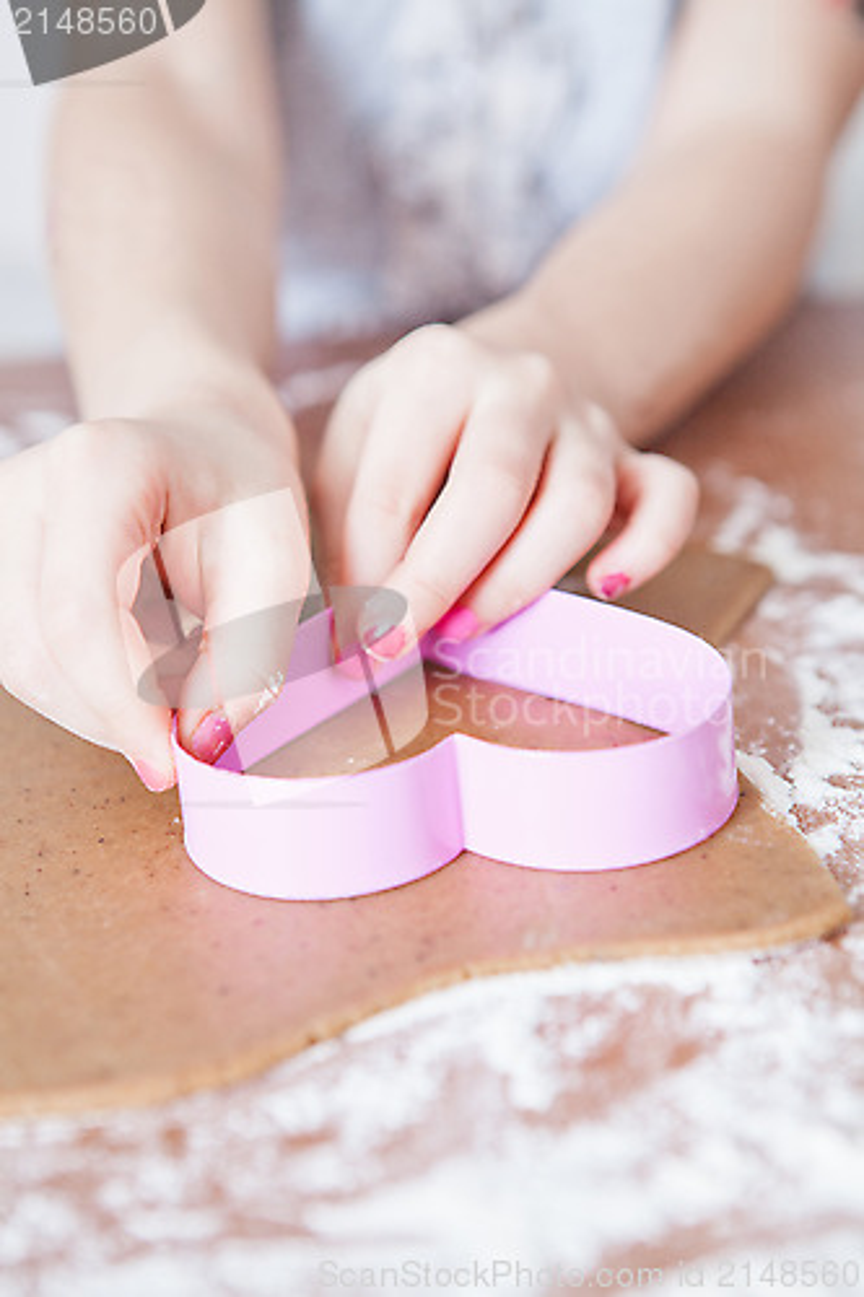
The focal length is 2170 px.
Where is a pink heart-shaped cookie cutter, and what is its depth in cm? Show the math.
Position in the image: (476, 769)
Endpoints: (185, 826), (730, 712)
Span in the image = sqrt((730 - 185)^2 + (826 - 712)^2) = 557 px
Real span: about 10.0 cm
Depth = focal length * real span / span in the image = 2170 * 10.0 / 557 = 39.0 cm
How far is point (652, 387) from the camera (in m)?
0.582
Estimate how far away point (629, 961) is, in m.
0.373
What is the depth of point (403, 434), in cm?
44.8
